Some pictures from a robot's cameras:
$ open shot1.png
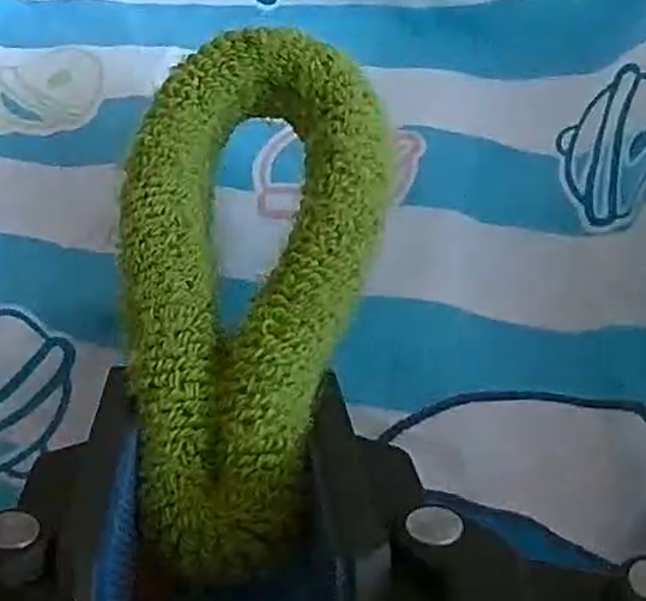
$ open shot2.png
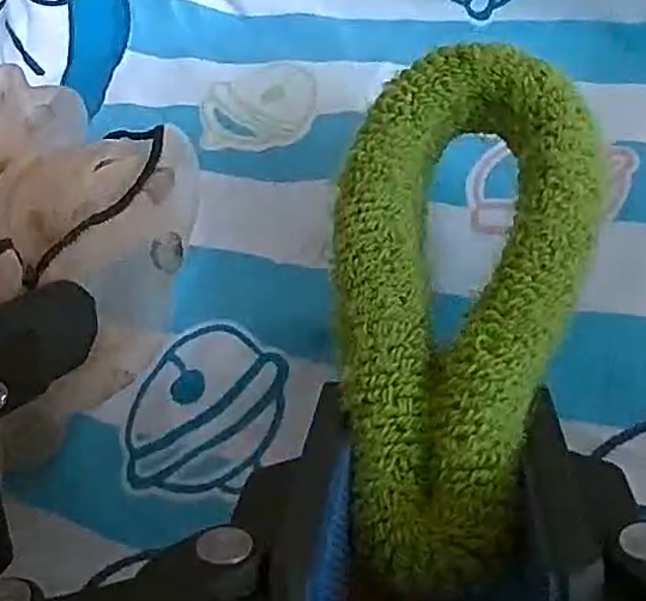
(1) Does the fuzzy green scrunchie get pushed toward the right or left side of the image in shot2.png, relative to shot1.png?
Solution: right
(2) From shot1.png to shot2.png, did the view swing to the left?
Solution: yes
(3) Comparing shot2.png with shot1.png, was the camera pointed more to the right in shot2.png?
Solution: no
